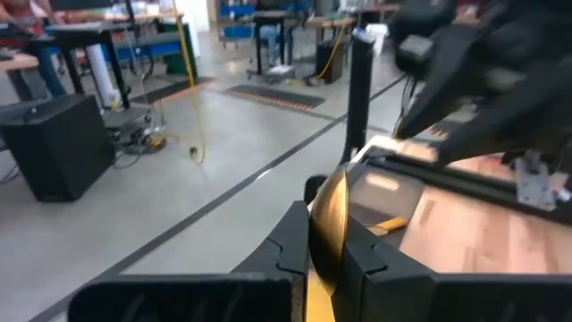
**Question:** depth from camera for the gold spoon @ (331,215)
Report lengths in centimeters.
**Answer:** 8.2 cm

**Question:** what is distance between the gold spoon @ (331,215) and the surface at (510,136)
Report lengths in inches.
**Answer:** 6.1 in

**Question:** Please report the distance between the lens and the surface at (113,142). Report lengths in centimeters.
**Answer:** 253.6 cm

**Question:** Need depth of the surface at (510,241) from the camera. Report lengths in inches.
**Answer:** 17.8 in

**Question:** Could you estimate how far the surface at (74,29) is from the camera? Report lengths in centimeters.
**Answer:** 232.1 cm

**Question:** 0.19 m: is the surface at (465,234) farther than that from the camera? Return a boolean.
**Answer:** true

